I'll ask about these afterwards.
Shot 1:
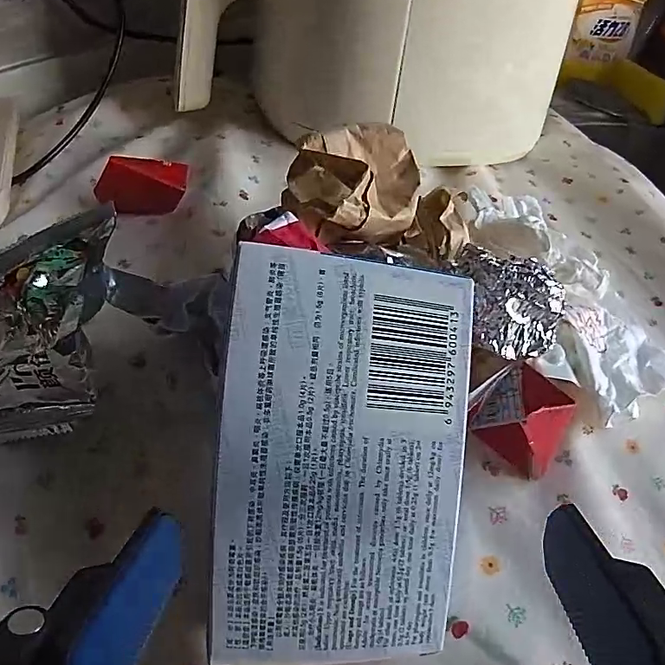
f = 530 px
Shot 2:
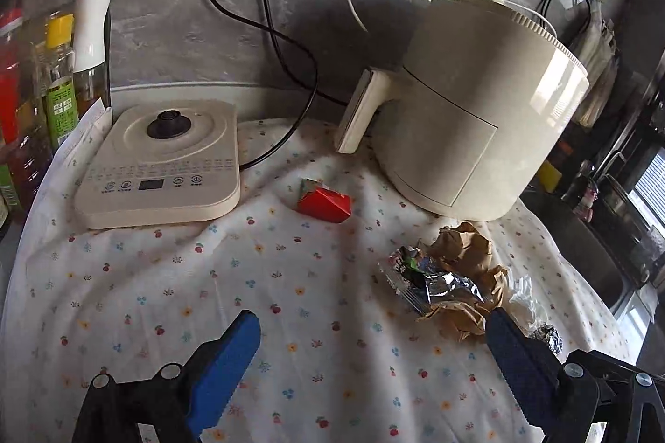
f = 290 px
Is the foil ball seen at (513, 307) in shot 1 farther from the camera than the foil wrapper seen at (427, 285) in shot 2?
no
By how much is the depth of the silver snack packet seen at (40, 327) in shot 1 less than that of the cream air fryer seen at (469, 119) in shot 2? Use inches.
4 in
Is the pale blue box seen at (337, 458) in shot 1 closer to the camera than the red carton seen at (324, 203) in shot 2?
yes
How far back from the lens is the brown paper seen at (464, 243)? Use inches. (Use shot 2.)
roughly 9 in
